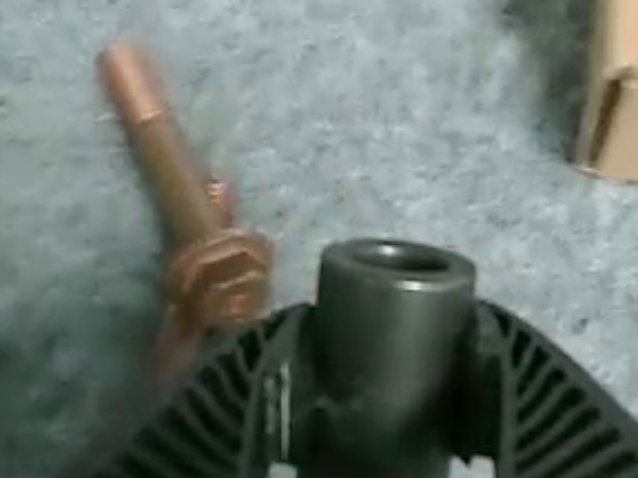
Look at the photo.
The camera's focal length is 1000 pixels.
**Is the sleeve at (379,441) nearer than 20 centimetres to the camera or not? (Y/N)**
Y

